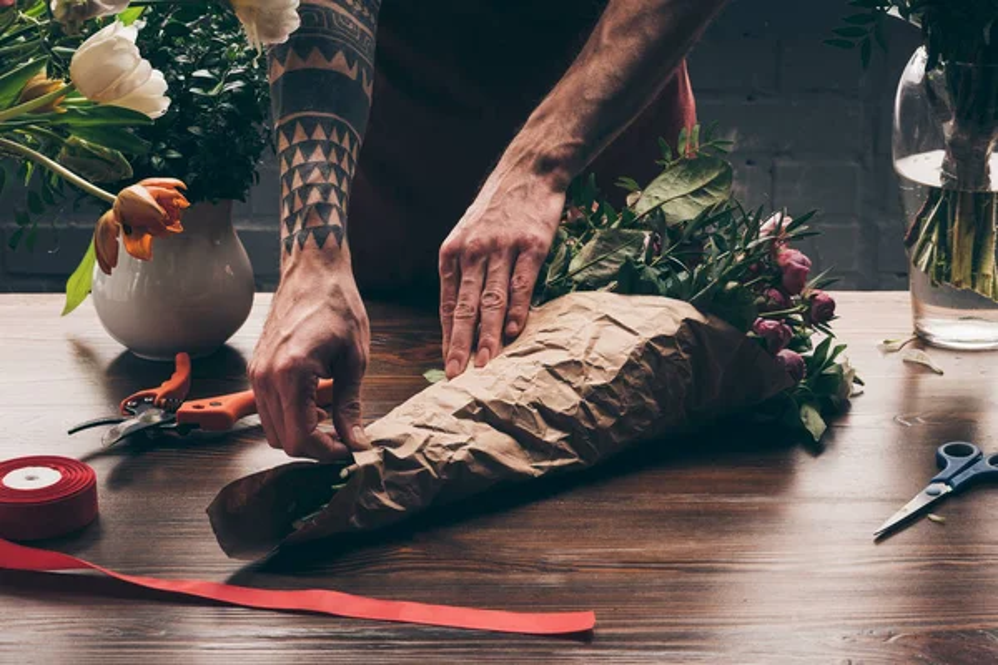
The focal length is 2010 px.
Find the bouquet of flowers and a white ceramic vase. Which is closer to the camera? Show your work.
Bouquet of flowers: at (592, 363), depth ≈ 148.6 cm
White ceramic vase: at (180, 290), depth ≈ 168.4 cm
Depths: 148.6 < 168.4
Closer: bouquet of flowers
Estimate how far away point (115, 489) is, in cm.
145.2
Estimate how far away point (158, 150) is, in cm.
164.5
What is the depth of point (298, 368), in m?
1.42
